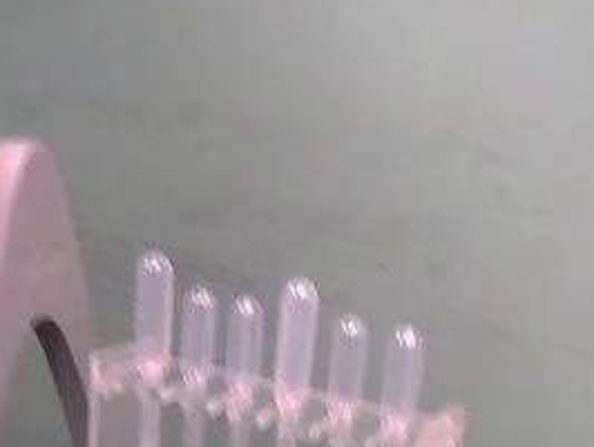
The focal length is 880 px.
Does point (x=519, y=443) fall at a range of less than 50 cm from the camera? Return a boolean. Answer: False
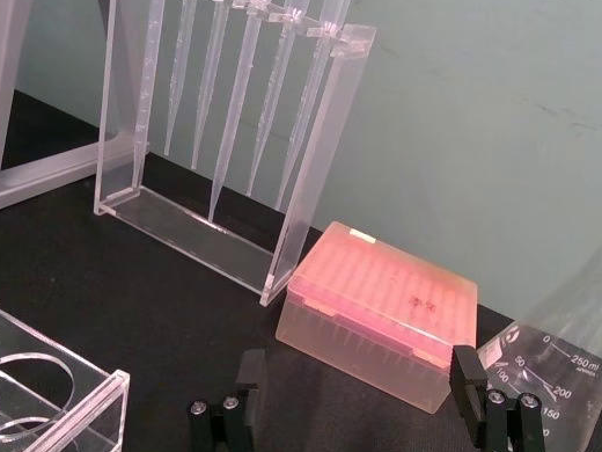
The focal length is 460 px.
Does point (x=537, y=279) fall at a range of less than 100 cm from the camera? Return a boolean. Answer: True
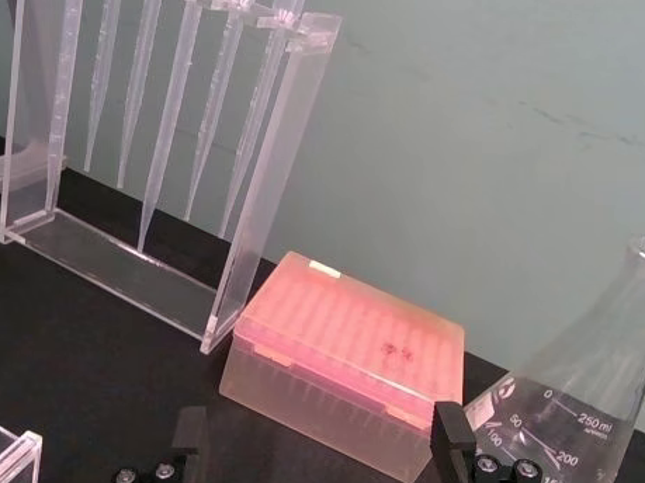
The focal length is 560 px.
Does point (x=342, y=339) fall at a range of less than 40 cm from the camera? Return a boolean. Answer: True
